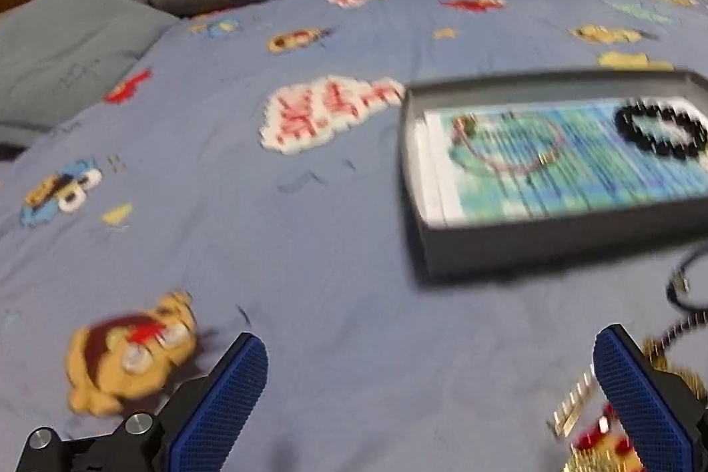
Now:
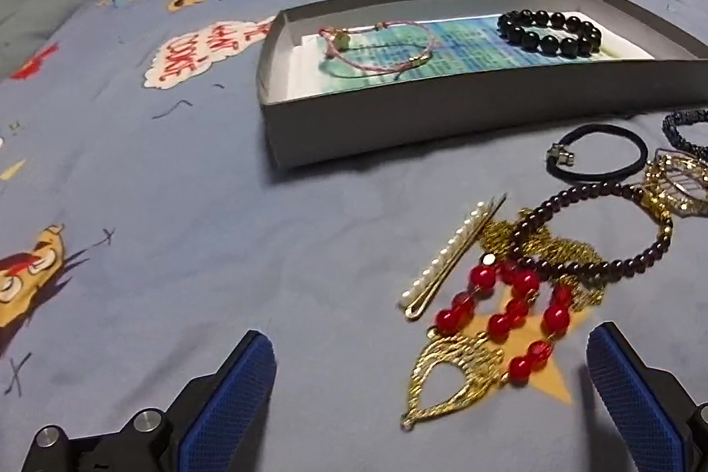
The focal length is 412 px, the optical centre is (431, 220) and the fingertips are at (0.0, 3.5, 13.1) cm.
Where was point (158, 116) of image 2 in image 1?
[285, 188]
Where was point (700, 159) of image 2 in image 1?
out of view
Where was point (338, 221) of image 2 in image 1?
[491, 339]
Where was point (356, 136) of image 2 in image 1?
[504, 254]
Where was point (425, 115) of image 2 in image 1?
[565, 238]
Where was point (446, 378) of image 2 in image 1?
out of view
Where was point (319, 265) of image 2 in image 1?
[477, 381]
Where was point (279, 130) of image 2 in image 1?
[436, 244]
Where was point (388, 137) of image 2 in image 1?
[531, 255]
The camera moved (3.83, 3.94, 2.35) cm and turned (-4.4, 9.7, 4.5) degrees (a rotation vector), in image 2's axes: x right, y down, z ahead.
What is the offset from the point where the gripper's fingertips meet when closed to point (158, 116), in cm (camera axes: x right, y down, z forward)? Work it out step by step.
In image 1: (285, 188)
Lens distortion: too large to triangulate
Depth ≈ 23.8 cm
Right of the camera ≈ -19.3 cm
Down from the camera ≈ -7.3 cm
From the fingertips = (right, down, depth) - fingertips = (-19.3, -7.3, 23.8) - (0.0, 3.5, 13.1) = (-19.3, -10.8, 10.7) cm
Is that point where the fingertips would close? no
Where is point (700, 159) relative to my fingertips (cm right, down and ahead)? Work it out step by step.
In image 1: out of view, so can't triangulate
Depth ≈ 17.9 cm
Right of the camera ≈ 13.9 cm
Down from the camera ≈ -3.1 cm
From the fingertips = (right, down, depth) - fingertips = (13.9, -3.1, 17.9) - (0.0, 3.5, 13.1) = (13.9, -6.6, 4.8) cm
Is that point where the fingertips would close? no
